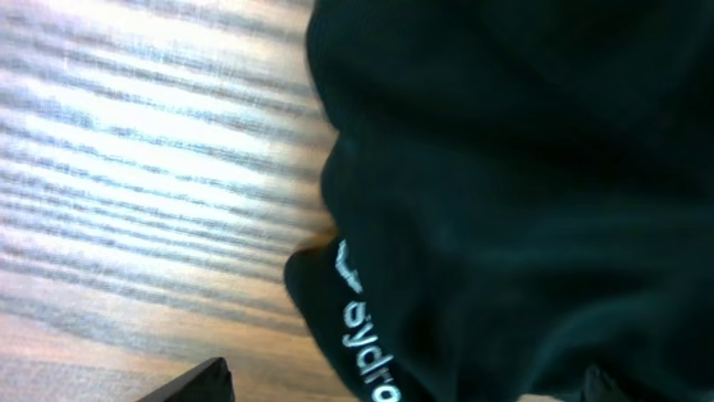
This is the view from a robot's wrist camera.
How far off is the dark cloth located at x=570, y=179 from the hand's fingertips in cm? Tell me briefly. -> Distance is 6.0 cm.
